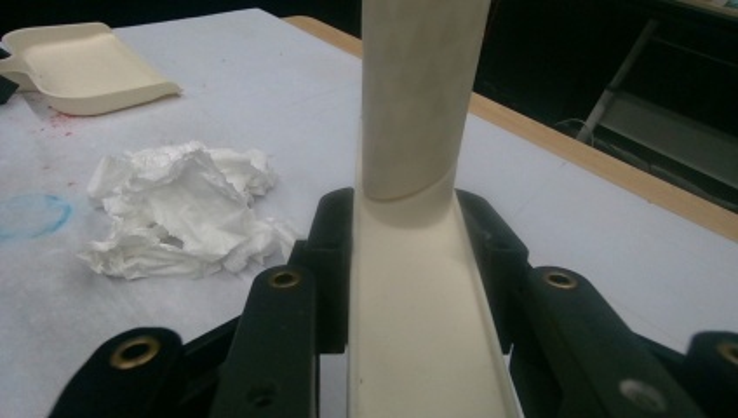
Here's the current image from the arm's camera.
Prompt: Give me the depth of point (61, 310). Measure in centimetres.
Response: Approximately 19.6 cm.

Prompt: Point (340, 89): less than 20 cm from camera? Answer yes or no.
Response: No.

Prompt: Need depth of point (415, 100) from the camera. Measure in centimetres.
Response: Approximately 7.6 cm.

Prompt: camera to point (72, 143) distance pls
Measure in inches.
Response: Approximately 11.6 in.

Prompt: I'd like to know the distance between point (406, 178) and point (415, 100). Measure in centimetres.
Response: Approximately 2.1 cm.

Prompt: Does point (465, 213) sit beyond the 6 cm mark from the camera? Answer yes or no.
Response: Yes.

